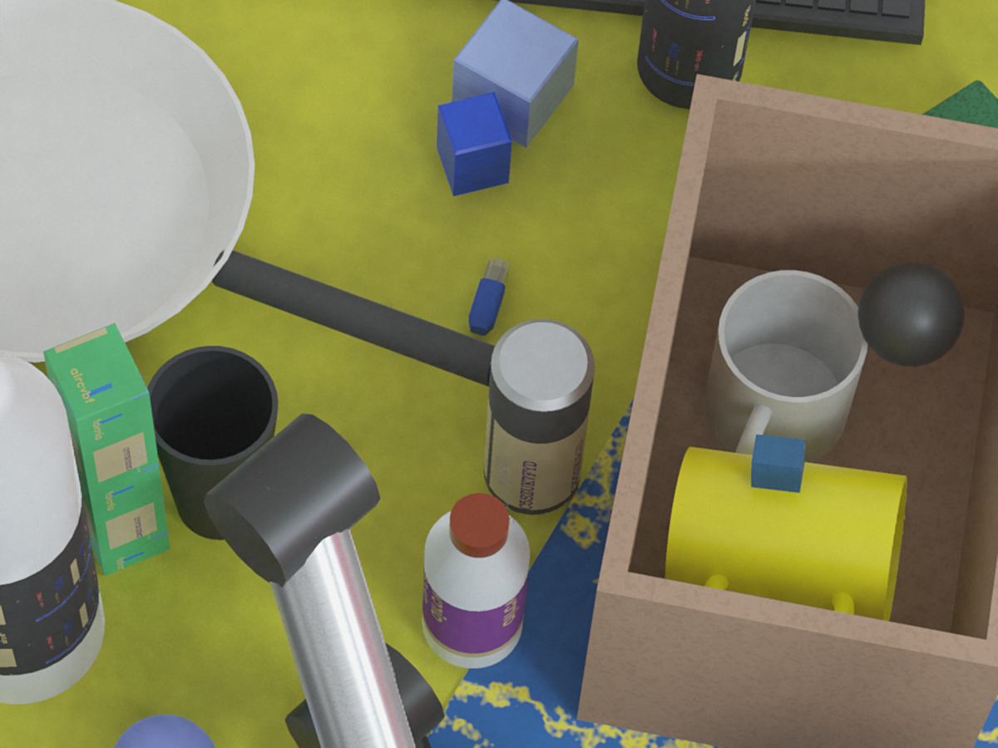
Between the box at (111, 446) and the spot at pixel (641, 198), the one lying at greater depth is the spot at pixel (641, 198).
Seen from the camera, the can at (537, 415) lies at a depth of 163 centimeters.
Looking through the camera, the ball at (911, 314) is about 166 centimeters away.
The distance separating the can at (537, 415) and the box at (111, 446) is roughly 22 centimeters.
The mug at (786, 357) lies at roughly 179 centimeters from the camera.
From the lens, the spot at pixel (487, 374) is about 170 centimeters away.
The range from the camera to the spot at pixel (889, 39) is 189 centimeters.
